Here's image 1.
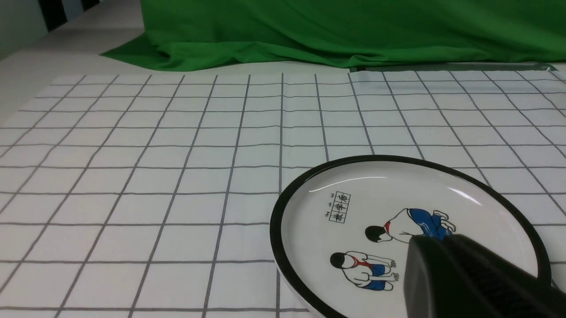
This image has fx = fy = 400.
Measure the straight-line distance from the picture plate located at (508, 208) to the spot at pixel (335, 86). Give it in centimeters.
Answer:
29.6 cm
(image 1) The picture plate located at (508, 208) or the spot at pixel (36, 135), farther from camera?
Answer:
the spot at pixel (36, 135)
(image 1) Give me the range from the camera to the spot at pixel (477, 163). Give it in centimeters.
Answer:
38.8 cm
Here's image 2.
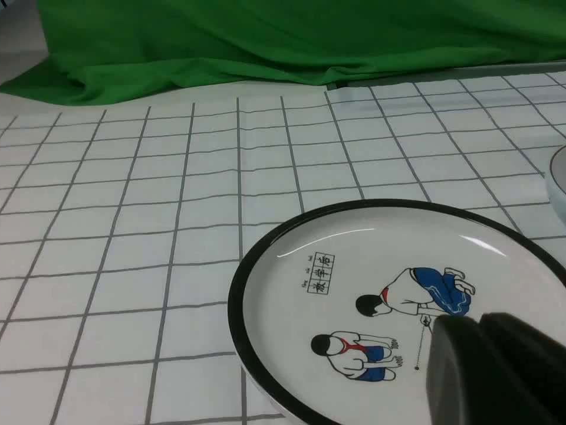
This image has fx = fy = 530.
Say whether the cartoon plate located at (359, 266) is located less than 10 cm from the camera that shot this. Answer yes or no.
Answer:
no
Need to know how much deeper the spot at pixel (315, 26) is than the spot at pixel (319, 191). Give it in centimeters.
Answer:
17.6 cm
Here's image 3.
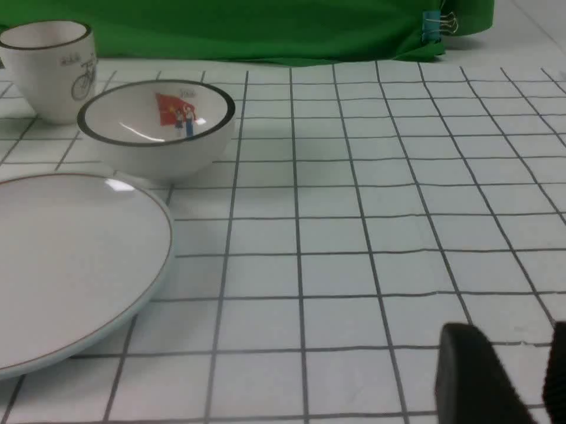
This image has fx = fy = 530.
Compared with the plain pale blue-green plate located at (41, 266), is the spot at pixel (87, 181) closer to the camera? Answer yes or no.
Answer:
no
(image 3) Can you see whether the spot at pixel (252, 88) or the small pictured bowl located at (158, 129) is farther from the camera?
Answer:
the spot at pixel (252, 88)
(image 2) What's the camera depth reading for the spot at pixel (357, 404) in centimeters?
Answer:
25.1 cm
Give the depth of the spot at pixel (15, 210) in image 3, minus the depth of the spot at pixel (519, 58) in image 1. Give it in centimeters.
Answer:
-20.2 cm
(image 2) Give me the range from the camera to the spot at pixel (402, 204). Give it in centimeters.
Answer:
36.0 cm
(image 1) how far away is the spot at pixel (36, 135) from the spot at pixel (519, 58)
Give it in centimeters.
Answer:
65.3 cm
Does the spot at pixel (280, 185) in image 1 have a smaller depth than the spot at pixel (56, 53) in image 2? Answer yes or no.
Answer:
yes
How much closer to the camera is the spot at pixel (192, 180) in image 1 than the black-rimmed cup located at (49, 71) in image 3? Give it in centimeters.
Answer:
10.9 cm
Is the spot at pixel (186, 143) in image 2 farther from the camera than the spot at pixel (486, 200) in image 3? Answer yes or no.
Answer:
yes
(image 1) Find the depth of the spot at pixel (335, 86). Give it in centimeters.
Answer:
54.4 cm
